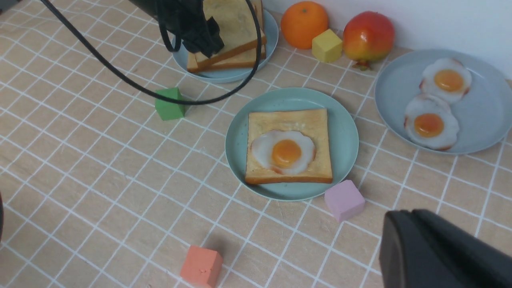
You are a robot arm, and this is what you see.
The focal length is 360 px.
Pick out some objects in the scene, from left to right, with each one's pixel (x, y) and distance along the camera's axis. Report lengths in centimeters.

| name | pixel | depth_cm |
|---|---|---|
| green block | [166, 111] | 55.7 |
| bread slice | [234, 18] | 61.5 |
| bread slice | [247, 59] | 58.2 |
| blue plate | [271, 31] | 63.1 |
| fried egg | [289, 152] | 47.9 |
| orange fruit | [303, 21] | 58.2 |
| bread slice | [313, 123] | 52.0 |
| yellow block | [327, 47] | 57.5 |
| green plate | [343, 135] | 52.0 |
| pink block | [343, 199] | 43.9 |
| fried egg | [429, 122] | 50.8 |
| fried egg | [447, 79] | 54.5 |
| gray plate | [484, 115] | 51.5 |

